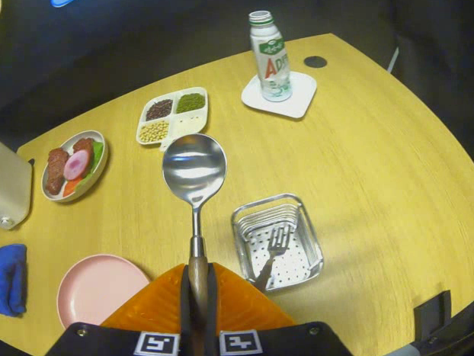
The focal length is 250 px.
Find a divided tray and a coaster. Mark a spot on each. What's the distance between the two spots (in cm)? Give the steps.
Divided tray: at (174, 116), depth ≈ 51.8 cm
Coaster: at (296, 101), depth ≈ 43.0 cm
Gap in the image plane ≈ 23.6 cm
Depth gap = 51.8 - 43.0 = 8.8 cm
Straight-line distance = √(gap in the image plane² + depth gap²) = √(23.6² + 8.8²) = 25.2 cm
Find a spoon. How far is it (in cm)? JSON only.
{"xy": [194, 190], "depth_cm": 14.9}
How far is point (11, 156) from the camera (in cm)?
53.5
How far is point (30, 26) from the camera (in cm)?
42.8
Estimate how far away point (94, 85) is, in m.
0.65
